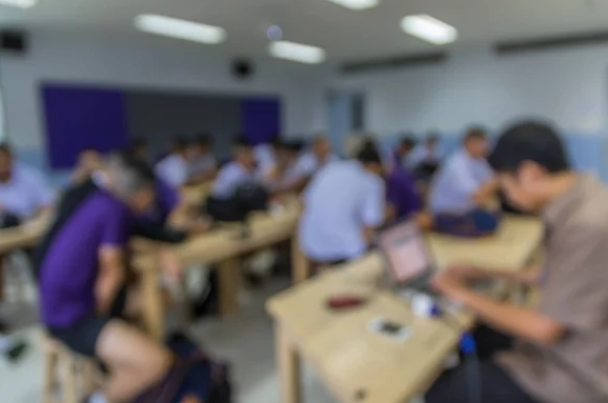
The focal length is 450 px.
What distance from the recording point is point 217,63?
7905 mm

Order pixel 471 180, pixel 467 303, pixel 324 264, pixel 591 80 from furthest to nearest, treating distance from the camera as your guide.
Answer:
pixel 591 80, pixel 471 180, pixel 324 264, pixel 467 303

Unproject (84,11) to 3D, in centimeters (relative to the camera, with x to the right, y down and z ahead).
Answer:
(-233, -203, 479)

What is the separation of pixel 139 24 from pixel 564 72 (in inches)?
247

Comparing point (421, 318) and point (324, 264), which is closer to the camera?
point (421, 318)

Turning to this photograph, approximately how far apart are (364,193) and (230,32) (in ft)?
13.3

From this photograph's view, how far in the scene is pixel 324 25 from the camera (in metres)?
5.66

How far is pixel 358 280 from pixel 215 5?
371 cm

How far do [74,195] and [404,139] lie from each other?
235 inches

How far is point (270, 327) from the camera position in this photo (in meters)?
3.29

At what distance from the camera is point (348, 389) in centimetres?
123

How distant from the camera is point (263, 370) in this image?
269cm

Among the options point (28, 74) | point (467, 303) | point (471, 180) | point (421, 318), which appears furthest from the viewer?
point (28, 74)

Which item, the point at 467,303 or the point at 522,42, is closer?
the point at 467,303

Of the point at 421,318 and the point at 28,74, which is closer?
the point at 421,318

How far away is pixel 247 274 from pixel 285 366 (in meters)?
2.43

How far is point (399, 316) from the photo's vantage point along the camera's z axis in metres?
1.67

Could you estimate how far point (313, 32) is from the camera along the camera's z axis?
606 centimetres

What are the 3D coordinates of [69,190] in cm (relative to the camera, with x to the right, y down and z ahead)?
(-103, -5, 199)

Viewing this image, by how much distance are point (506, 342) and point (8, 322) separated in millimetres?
3486

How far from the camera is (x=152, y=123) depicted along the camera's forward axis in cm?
705

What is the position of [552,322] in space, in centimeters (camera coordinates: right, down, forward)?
(65, 31, 116)

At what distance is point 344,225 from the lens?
2.86m
